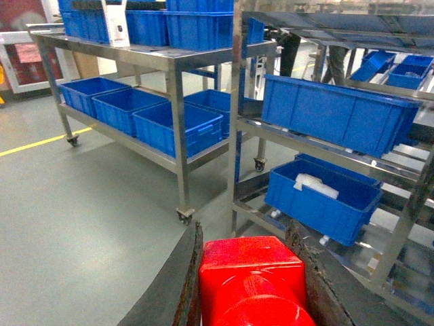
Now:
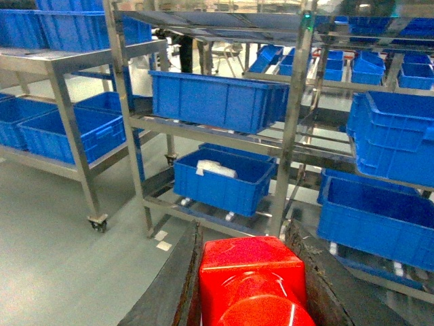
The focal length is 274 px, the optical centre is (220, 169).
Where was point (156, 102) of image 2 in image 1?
[266, 108]
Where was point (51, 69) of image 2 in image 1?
[173, 66]
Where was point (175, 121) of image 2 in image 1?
[285, 130]
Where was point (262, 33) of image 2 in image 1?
[402, 39]
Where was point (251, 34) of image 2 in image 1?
[388, 40]
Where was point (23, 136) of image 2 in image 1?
[135, 124]
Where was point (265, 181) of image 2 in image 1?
[372, 210]
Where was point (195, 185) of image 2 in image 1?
[290, 198]
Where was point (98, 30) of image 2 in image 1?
[217, 30]
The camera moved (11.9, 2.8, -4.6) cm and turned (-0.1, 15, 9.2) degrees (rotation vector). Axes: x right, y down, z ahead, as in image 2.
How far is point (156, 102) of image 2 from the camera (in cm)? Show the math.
Match in image 1: (266, 108)
Lens distortion: small
Corrected for the turn = (266, 108) rotated by (0.1, -15, -9.2) degrees = (184, 107)
Disparity in x = 184 - 156 = 28 px
Pixels from centre = 184 - 220 = -36 px
Depth = (focal length × move right - pixels from centre × move ahead) / disparity = (274 × 11.9 - (-36) × (-4.6)) / 28 = (3260.6 - 165.6) / 28 = 3095 / 28 = 110.5 cm
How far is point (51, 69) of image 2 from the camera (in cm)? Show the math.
Match in image 1: (173, 66)
Lens distortion: small
Corrected for the turn = (173, 66) rotated by (0.1, -15, -9.2) degrees = (76, 72)
Disparity in x = 76 - 51 = 25 px
Pixels from centre = 76 - 220 = -144 px
Depth = (focal length × move right - pixels from centre × move ahead) / disparity = (274 × 11.9 - (-144) × (-4.6)) / 25 = (3260.6 - 662.4) / 25 = 2598.2 / 25 = 103.9 cm
